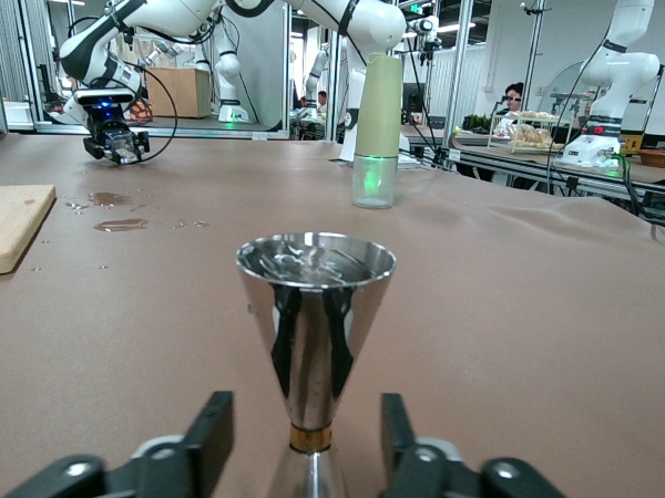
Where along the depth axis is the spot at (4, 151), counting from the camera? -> Close to 108.2 centimetres.
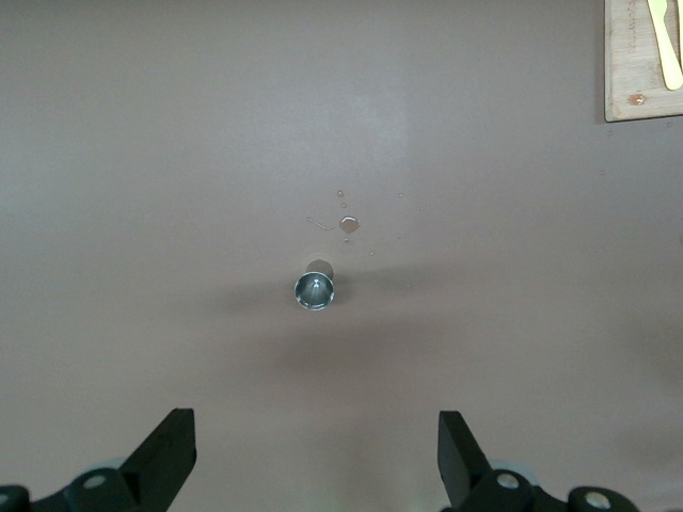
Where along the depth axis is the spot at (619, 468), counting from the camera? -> Close to 68.0 centimetres.
